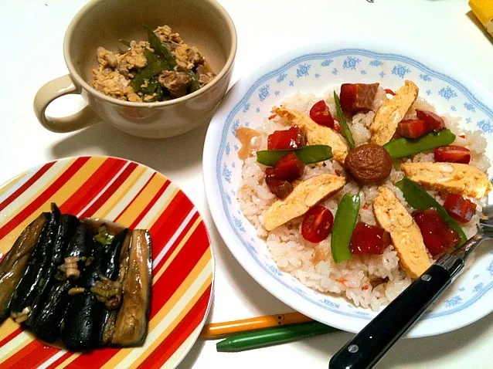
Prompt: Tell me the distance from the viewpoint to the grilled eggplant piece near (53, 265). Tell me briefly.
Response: Maybe 19.3 inches.

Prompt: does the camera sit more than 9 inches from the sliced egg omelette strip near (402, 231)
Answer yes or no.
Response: Yes

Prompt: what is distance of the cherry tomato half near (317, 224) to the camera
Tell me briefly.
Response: Around 20.1 inches.

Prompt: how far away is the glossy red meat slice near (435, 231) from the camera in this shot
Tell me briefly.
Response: Maybe 20.0 inches.

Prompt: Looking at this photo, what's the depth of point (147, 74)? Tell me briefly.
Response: I'd say 21.4 inches.

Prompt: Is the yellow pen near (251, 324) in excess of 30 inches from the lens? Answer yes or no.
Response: No

